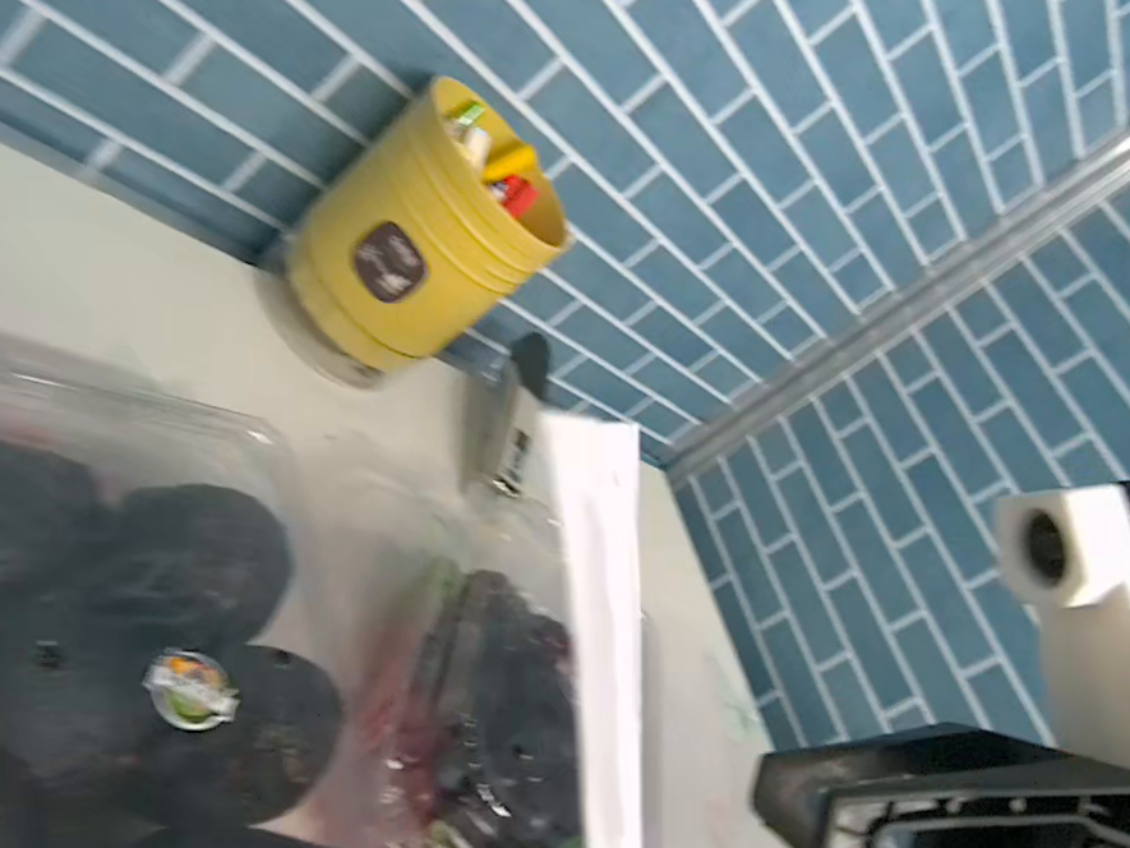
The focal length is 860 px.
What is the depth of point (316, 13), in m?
0.45
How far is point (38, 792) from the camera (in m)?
0.20
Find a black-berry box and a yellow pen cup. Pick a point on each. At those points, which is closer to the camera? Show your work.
Black-berry box: at (59, 709), depth ≈ 21.5 cm
Yellow pen cup: at (423, 247), depth ≈ 48.6 cm
Compare the depths: 21.5 < 48.6
Closer: black-berry box
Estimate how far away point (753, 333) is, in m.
0.87
